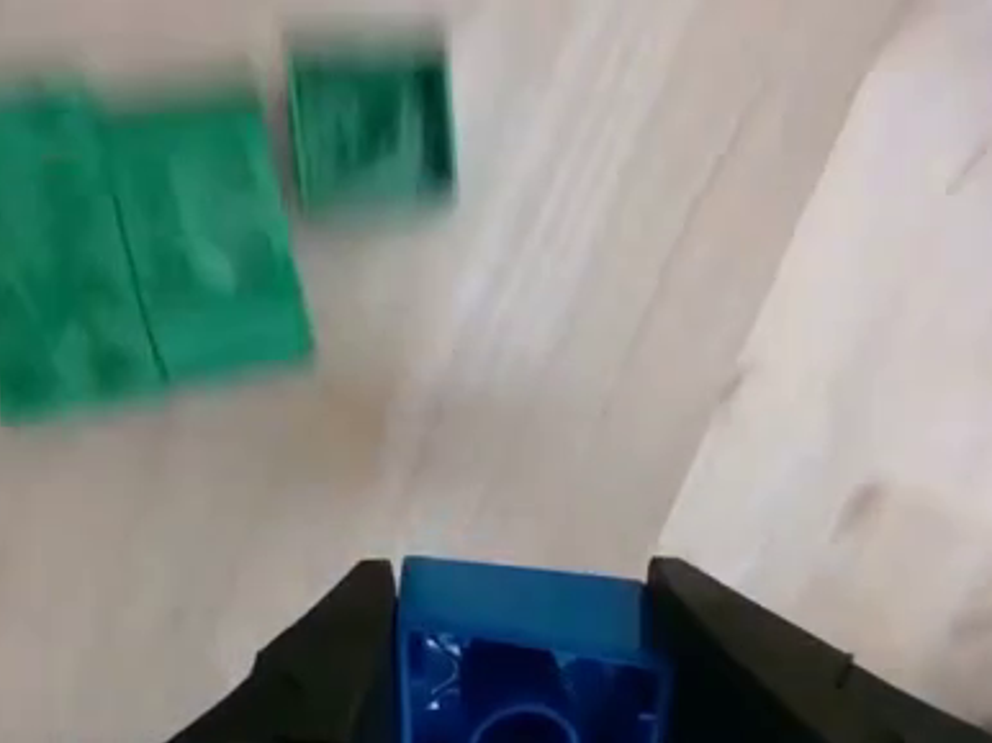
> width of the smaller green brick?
3.2 centimeters
